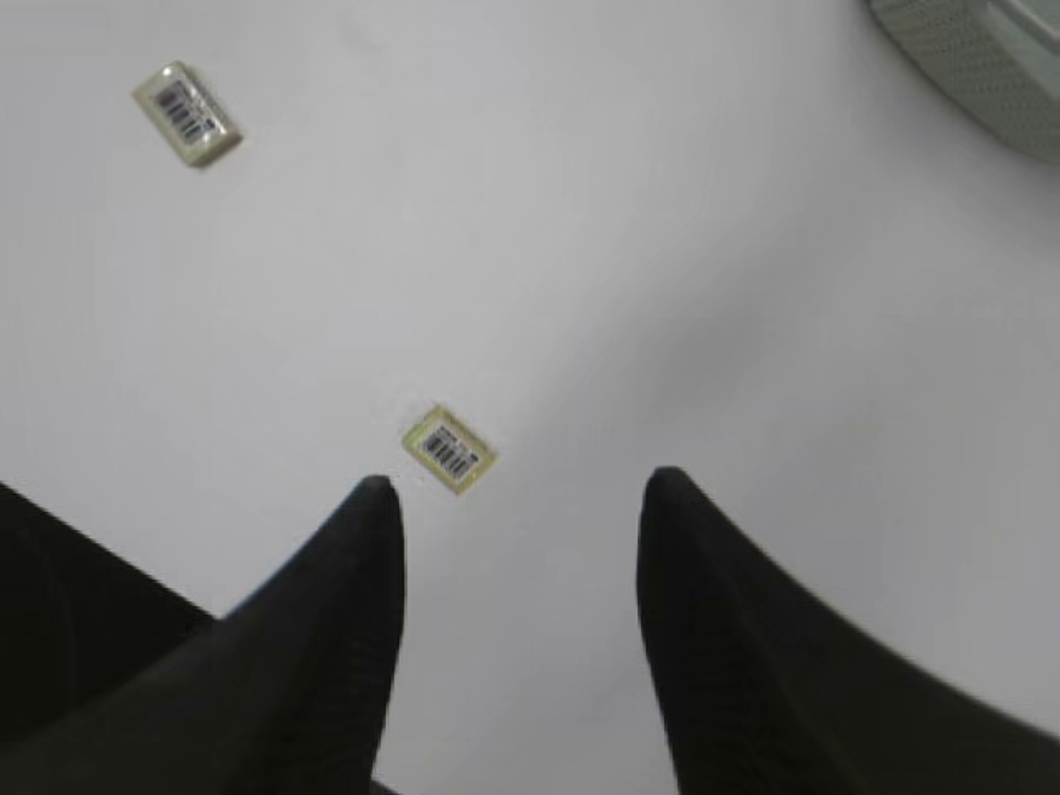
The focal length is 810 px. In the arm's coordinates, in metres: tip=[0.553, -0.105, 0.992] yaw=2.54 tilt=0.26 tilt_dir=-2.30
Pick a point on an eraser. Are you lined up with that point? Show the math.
Eraser: pixel (448, 448)
Going straight down, the gripper lands at: (497, 345)
Offset right in the picture ≈ -0.020 m
Offset up in the picture ≈ -0.039 m
Picture right, in the arm's axes = (cos(yaw), sin(yaw)) = (cos(2.54), sin(2.54)) = (-0.824, 0.566)
Picture up, in the arm's axes = (-sin(yaw), cos(yaw)) = (-0.566, -0.824)
Move = offset right · picture right + offset up · picture up = -0.020 · (-0.824, 0.566) + (-0.039) · (-0.566, -0.824) = (0.039, 0.021) m
Goal = tip + move = (0.553, -0.105) + (0.039, 0.021) = (0.592, -0.084) m
Distance to move = √(0.039² + 0.021²) = 0.044 m
Lined up (within 0.02 m)? 0.044 ≥ 0.02, so no
